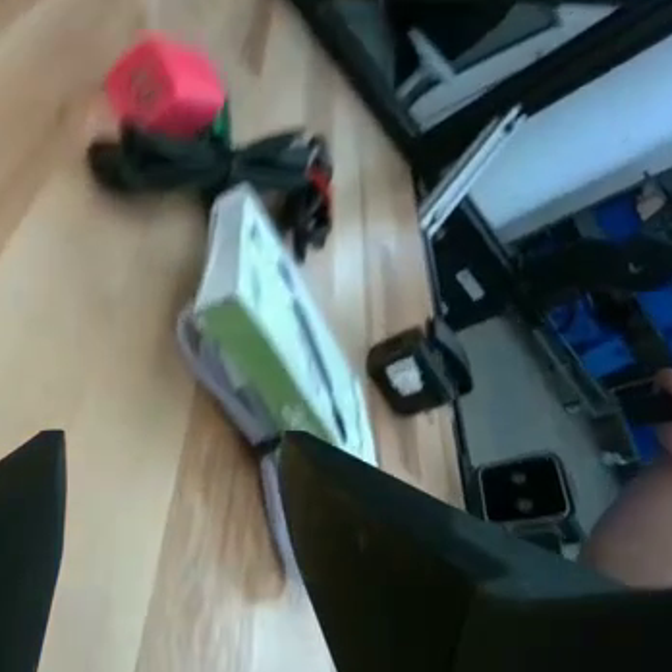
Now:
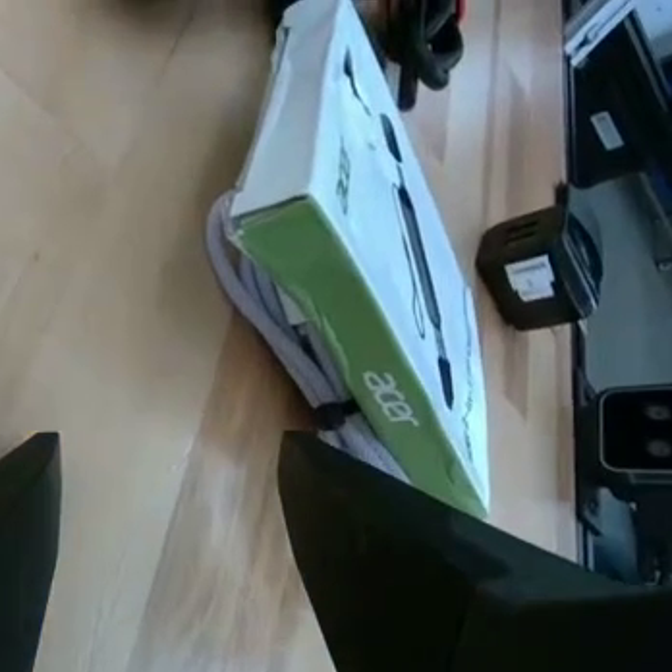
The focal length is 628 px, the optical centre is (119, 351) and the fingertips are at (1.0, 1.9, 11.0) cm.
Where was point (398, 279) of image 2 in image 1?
[297, 353]
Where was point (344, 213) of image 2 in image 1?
[258, 308]
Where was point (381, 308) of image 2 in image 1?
[284, 361]
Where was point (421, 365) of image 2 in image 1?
[320, 408]
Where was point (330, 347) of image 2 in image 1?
[259, 396]
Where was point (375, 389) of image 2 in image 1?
[290, 419]
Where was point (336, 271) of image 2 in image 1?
[256, 339]
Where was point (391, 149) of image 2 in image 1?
[286, 280]
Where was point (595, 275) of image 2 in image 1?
[460, 380]
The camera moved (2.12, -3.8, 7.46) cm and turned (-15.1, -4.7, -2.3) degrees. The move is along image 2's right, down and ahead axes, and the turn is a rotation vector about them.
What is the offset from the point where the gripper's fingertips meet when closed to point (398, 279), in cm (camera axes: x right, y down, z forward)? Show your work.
In image 1: (297, 353)
Lens distortion: small
With the camera's turn undone = (297, 353) rotated by (15.1, 4.7, 2.3) degrees = (365, 190)
Parallax in y = 190 - 279 = -89 px
Pixels from centre = 190 - 351 = -161 px
Depth = (focal length × move down - pixels from centre × move ahead) / parallax = (628 × (-3.8) - (-161) × 7.46) / (-89) = (-2386.4 - (-1201.06)) / (-89) = -1185.34 / (-89) = 13.3 cm
Right of the camera = (x - centre x) × depth / focal length = (398 - 119) × 13.3 / 628 = 5.9 cm
Down from the camera = (y - centre y) × depth / focal length = (279 - 351) × 13.3 / 628 = -1.5 cm
Offset = (right, down, depth) - fingertips = (5.9, -1.5, 13.3) - (1.0, 1.9, 11.0) = (4.9, -3.4, 2.3) cm
If I closed now, would that point be between the fingertips? no
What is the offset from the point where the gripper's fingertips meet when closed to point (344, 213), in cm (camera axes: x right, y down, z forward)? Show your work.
In image 1: (258, 308)
Lens distortion: small
With the camera's turn undone = (258, 308) rotated by (15.1, 4.7, 2.3) degrees = (328, 139)
Parallax in y = 139 - 213 = -74 px
Pixels from centre = 139 - 351 = -212 px
Depth = (focal length × move down - pixels from centre × move ahead) / parallax = (628 × (-3.8) - (-212) × 7.46) / (-74) = (-2386.4 - (-1581.52)) / (-74) = -804.88 / (-74) = 10.9 cm
Right of the camera = (x - centre x) × depth / focal length = (344 - 119) × 10.9 / 628 = 3.9 cm
Down from the camera = (y - centre y) × depth / focal length = (213 - 351) × 10.9 / 628 = -2.4 cm
Offset = (right, down, depth) - fingertips = (3.9, -2.4, 10.9) - (1.0, 1.9, 11.0) = (2.9, -4.3, -0.1) cm
If I closed now, would that point be between the fingertips? no
